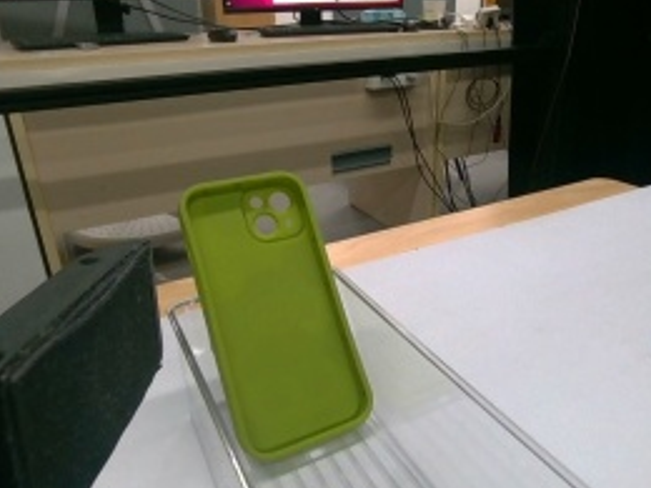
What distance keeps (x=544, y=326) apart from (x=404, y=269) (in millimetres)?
132

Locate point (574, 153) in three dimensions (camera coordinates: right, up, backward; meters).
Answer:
(0.702, 0.254, -1.488)

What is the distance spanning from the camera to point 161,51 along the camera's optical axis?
4.298 ft

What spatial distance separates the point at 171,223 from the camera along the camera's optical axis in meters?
1.984

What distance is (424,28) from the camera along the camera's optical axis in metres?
1.749

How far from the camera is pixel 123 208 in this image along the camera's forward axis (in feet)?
4.728

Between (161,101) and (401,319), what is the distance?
3.740 ft

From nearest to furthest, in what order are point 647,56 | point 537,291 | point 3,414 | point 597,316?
point 3,414
point 597,316
point 537,291
point 647,56

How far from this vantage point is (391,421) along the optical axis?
1.032ft

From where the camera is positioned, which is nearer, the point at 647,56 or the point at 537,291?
the point at 537,291

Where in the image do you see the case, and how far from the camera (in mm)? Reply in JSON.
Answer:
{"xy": [274, 314], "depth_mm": 310}

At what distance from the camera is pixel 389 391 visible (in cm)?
33.7

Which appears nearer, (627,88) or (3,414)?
(3,414)

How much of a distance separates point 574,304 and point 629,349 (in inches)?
2.40

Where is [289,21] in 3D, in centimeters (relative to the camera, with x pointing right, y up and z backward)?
(-12.6, 78.0, -187.9)

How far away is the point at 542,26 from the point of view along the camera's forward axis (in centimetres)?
140.7

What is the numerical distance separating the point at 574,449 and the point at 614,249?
0.886 feet

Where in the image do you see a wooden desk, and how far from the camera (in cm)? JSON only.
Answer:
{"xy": [231, 116], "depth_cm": 145.2}

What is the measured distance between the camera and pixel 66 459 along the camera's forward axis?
68 mm
